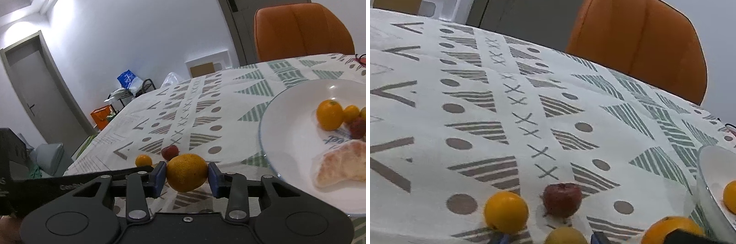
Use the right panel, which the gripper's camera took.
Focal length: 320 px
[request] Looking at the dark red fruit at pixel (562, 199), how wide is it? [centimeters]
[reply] Probably around 2.5 centimetres.
